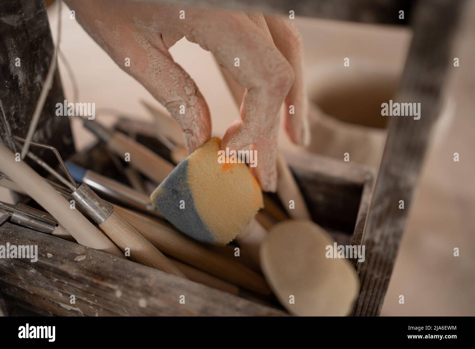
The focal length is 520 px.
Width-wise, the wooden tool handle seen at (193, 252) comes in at 0.6 inches.
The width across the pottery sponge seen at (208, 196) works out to 2.5 inches.
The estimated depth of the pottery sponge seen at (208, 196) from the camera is 12.0 inches.
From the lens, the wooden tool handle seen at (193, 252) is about 13.2 inches away.
